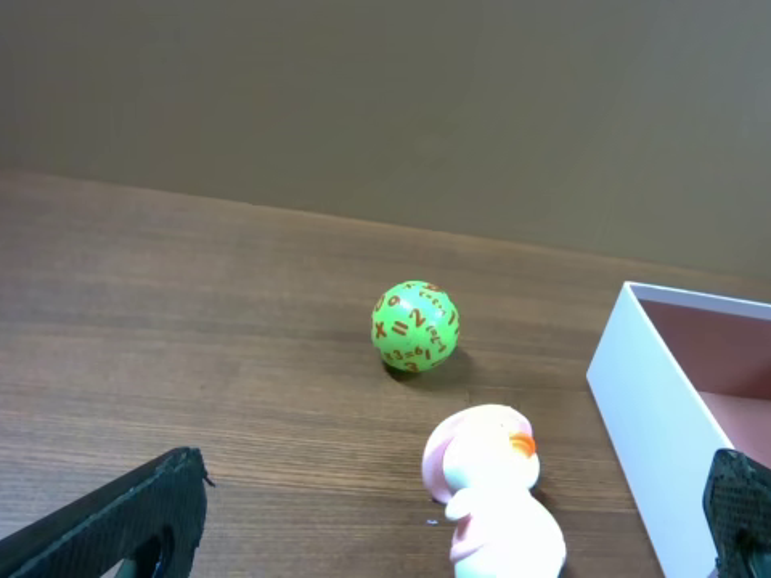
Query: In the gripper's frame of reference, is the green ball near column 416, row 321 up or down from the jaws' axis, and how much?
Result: 0.102 metres down.
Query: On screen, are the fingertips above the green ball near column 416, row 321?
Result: No.
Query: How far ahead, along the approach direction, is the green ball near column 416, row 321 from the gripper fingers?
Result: Approx. 0.236 metres.
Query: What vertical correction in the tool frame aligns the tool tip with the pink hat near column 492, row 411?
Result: 0.121 metres down.
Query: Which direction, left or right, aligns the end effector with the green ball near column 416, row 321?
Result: Left.
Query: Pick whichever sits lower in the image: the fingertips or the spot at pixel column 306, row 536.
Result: The spot at pixel column 306, row 536.
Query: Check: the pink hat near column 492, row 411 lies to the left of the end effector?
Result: No.
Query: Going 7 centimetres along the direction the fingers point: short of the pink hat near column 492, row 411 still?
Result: Yes.
